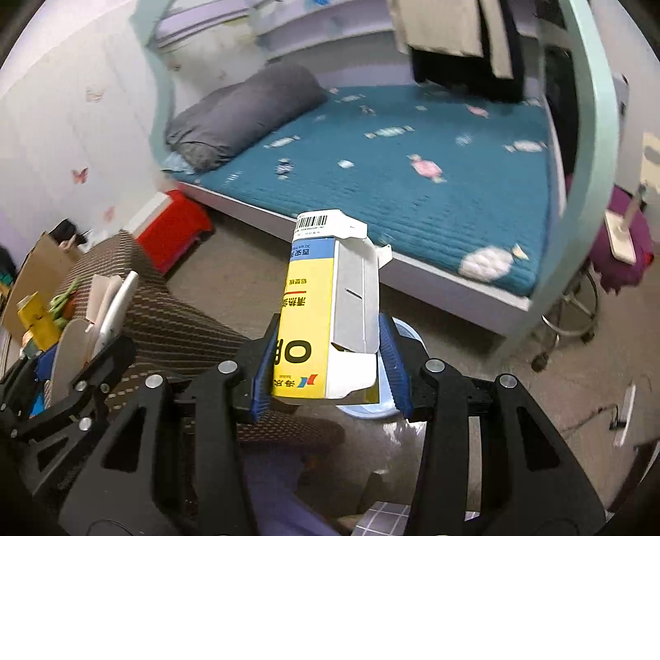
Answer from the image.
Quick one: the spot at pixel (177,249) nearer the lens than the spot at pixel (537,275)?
No.
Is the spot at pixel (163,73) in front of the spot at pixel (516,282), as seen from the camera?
No.
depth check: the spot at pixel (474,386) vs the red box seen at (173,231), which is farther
The red box seen at (173,231).
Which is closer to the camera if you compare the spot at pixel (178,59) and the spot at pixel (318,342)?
The spot at pixel (318,342).
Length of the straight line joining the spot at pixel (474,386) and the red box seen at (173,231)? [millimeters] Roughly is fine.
1558 mm.
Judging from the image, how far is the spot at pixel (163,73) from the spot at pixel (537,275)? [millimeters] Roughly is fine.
2035 mm.
